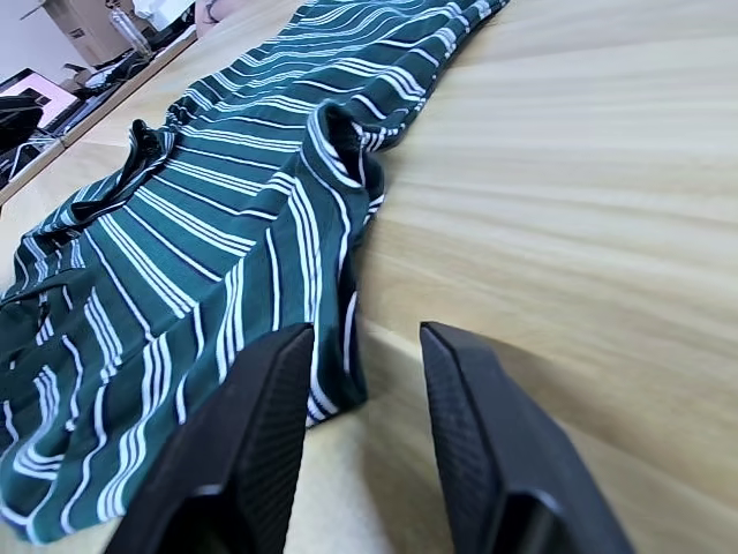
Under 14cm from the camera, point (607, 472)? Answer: Yes.
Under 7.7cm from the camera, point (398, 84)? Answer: No.
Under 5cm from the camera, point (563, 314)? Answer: No.
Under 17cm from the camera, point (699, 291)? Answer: Yes.
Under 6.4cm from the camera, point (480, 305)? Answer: No.
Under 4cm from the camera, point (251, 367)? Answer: No.
